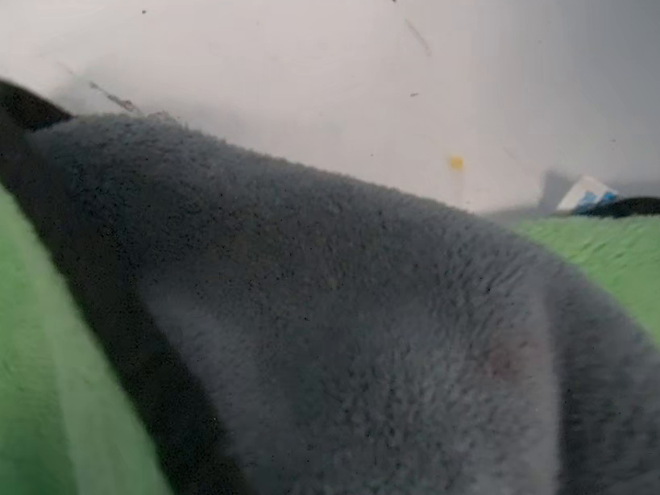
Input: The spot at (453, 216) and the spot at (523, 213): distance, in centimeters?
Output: 2.3
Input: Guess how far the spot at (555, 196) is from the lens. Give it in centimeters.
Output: 13.3
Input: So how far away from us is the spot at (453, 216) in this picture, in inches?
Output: 4.7
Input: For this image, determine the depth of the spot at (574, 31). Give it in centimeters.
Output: 15.6
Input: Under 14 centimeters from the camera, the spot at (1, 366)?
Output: yes
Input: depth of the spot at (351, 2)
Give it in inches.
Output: 6.2
